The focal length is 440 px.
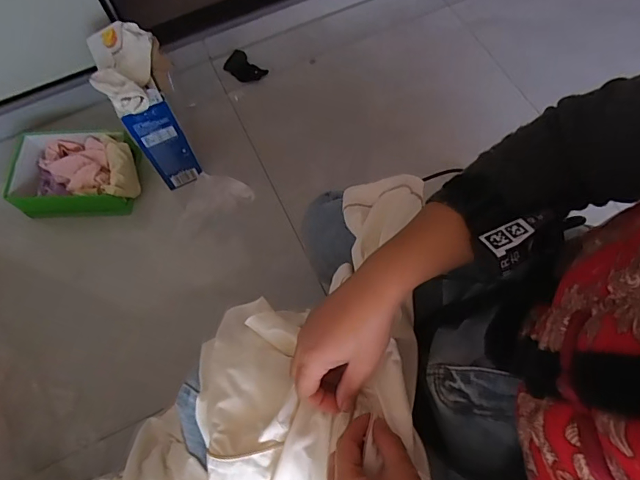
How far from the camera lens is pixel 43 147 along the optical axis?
1.290 meters

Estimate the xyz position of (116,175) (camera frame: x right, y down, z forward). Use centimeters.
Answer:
(-55.2, -17.4, 118.0)

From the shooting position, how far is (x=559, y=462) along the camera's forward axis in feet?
0.745

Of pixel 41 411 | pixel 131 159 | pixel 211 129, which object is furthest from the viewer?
pixel 211 129

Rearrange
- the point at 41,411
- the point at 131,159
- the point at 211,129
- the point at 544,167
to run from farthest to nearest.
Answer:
1. the point at 211,129
2. the point at 131,159
3. the point at 41,411
4. the point at 544,167

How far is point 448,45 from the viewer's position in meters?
1.616

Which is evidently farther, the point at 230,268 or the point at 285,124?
the point at 285,124

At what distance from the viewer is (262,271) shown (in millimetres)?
1228

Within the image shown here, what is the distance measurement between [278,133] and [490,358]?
1.215m

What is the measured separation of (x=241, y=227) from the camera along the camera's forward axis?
4.094 ft

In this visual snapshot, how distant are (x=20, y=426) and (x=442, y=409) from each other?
105.4cm

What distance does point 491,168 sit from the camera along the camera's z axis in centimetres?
37.0

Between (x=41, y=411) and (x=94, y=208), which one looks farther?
(x=94, y=208)

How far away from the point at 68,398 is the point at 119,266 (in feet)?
1.561

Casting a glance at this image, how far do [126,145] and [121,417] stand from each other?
0.712 metres

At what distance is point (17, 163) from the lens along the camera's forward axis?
1.238 meters

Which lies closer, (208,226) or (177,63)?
(208,226)

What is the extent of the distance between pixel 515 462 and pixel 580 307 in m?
0.152

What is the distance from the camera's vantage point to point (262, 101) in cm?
145.5

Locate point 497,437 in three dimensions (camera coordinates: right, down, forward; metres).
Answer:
(0.139, 0.154, 0.340)

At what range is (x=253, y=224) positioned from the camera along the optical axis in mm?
1258

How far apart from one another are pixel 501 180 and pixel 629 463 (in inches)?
8.95

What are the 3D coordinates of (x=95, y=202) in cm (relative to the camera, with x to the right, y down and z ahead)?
(-62.8, -10.6, 122.0)
